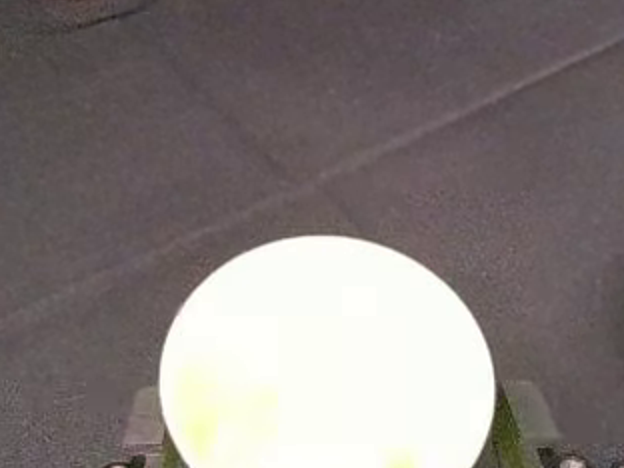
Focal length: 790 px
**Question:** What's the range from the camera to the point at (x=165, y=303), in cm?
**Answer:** Roughly 26.1 centimeters from the viewpoint.

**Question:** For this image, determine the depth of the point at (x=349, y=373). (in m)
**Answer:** It's 0.185 meters away.

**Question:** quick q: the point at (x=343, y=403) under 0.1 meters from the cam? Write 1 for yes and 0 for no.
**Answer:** 0

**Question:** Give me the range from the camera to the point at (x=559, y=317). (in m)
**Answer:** I'd say 0.262 meters.

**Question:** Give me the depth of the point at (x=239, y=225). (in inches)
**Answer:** I'd say 11.1 inches.

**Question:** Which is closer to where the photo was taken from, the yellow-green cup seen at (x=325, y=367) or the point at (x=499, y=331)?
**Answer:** The yellow-green cup seen at (x=325, y=367), by the look of it.

